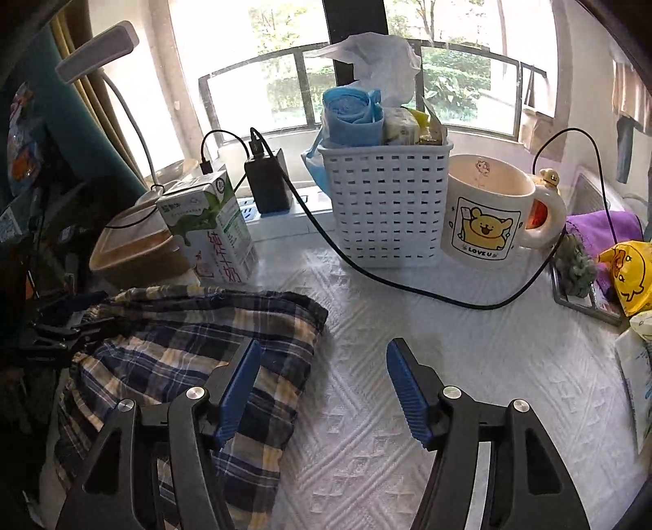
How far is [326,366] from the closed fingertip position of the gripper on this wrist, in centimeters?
5.0

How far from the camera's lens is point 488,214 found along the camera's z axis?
6.41 inches

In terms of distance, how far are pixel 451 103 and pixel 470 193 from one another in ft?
5.669

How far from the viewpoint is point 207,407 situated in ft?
0.222

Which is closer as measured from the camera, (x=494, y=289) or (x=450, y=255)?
(x=494, y=289)

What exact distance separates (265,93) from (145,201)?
1.631 meters

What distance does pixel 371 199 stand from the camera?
0.581 ft

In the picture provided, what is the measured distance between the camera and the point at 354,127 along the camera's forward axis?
0.139 m

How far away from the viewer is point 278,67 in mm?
1222

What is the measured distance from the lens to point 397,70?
16.6cm

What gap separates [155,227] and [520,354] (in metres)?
0.381

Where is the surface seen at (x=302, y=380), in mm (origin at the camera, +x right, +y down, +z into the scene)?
(-13, 65, 151)

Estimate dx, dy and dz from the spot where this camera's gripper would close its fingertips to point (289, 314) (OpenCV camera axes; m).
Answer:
(-0.023, -0.014, 0.037)

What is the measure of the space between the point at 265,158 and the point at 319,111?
1.618 meters

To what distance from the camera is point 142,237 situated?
0.238 meters

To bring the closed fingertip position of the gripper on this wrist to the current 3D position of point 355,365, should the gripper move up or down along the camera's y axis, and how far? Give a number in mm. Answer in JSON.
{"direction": "down", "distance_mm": 24}

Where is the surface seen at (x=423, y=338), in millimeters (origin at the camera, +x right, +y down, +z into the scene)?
(74, 43, 172)

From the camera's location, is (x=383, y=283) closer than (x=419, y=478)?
No

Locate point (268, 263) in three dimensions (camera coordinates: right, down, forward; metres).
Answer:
(-0.057, -0.017, 0.257)

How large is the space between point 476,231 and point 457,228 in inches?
0.68

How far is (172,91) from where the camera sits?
46.84 inches

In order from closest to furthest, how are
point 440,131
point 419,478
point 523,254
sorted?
point 419,478
point 440,131
point 523,254

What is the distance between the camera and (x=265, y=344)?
16.2cm

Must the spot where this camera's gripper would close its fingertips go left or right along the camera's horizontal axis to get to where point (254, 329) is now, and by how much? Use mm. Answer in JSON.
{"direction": "left", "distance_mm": 49}

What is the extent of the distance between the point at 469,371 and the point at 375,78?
261mm

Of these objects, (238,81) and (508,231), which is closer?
(508,231)

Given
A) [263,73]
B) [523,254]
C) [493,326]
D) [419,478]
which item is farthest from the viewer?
[263,73]
